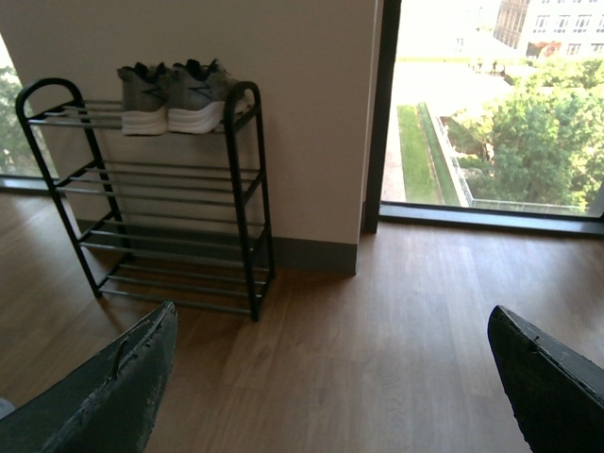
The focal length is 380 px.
The camera is separated from pixel x=439, y=197 by 1343 mm.
Measured from the camera, pixel x=263, y=193 is 990 mm away.
From where the picture was taken, pixel x=70, y=418 is about 61 mm away.
